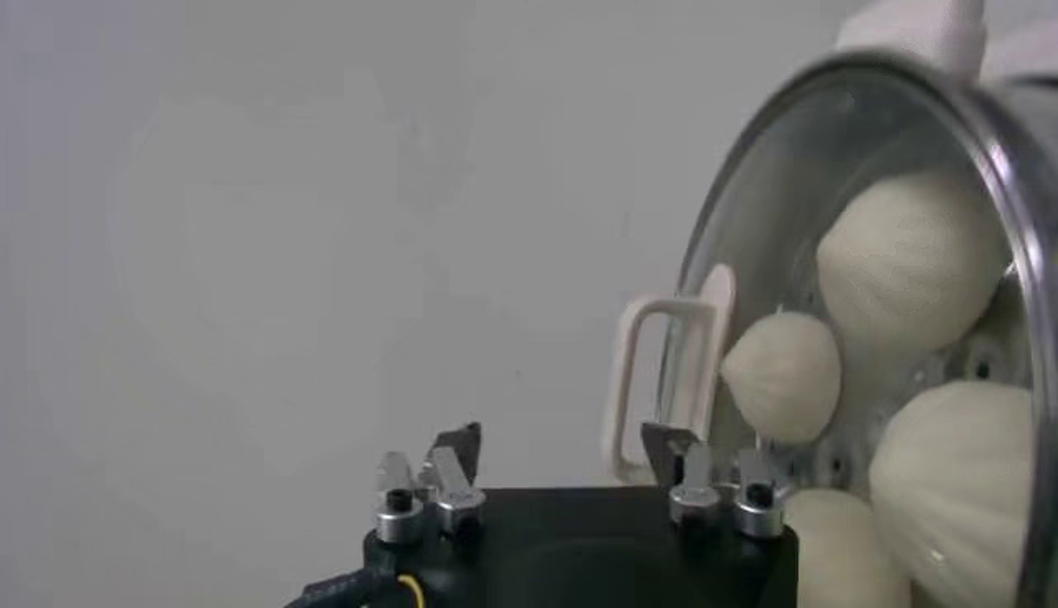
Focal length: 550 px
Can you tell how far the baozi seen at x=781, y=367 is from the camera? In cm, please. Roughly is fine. Estimated at 30 cm.
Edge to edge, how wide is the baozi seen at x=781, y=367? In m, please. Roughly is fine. roughly 0.06 m
